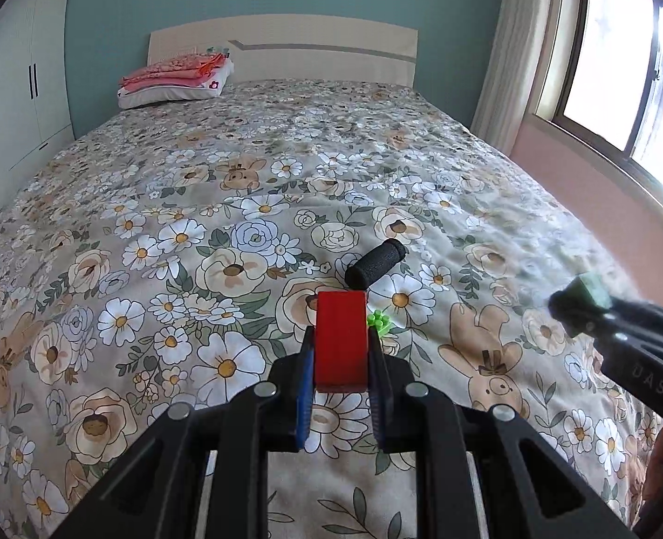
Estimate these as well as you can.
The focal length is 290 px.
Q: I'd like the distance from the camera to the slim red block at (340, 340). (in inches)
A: About 4.1 in from the camera.
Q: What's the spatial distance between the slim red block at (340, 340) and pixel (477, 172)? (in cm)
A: Straight line: 73.7 cm.
